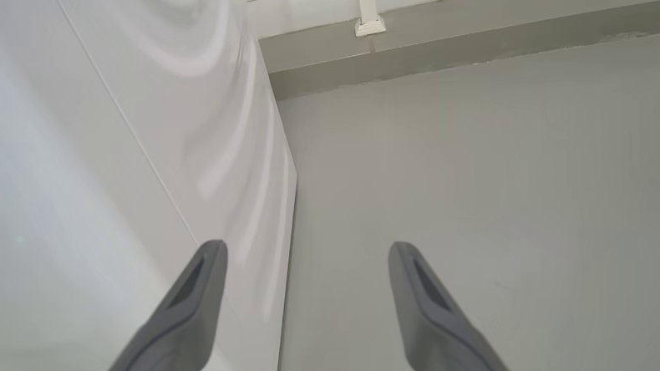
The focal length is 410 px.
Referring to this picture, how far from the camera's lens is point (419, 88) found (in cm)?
94.7

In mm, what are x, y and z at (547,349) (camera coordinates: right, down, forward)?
(234, 178, 446)

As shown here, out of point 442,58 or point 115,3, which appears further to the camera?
point 442,58

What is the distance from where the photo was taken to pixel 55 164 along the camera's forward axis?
0.662ft

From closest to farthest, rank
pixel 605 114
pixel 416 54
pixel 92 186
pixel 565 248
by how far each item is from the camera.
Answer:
1. pixel 92 186
2. pixel 565 248
3. pixel 605 114
4. pixel 416 54

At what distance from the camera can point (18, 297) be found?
275mm

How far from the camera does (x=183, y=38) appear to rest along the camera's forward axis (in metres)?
0.350

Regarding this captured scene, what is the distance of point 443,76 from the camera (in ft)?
3.156

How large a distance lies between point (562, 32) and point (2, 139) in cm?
102.1

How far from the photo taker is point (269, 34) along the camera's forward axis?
1156 millimetres

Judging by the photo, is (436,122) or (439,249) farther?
(436,122)

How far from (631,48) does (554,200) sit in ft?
1.602

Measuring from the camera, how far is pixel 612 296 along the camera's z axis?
485 millimetres

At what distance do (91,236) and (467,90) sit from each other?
817mm

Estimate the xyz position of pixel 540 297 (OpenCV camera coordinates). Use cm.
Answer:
(24.9, 13.4, 49.9)

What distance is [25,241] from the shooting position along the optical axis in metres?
0.238

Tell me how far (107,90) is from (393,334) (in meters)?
0.409
